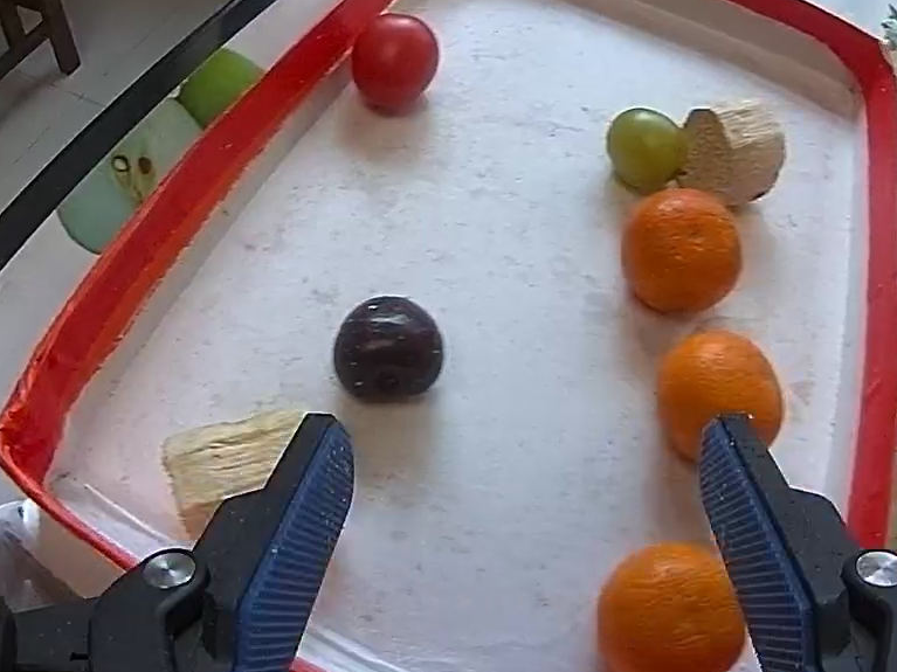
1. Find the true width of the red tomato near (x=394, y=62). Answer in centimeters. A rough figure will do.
around 3 centimeters
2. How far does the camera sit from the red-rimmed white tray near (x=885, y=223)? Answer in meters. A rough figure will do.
around 0.23 meters
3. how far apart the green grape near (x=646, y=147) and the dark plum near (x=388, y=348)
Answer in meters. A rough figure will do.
around 0.11 meters
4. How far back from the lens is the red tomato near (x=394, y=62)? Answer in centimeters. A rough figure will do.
around 23 centimeters
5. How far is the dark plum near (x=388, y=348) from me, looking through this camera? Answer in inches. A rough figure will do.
around 7 inches
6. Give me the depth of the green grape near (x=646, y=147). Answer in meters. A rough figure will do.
around 0.23 meters
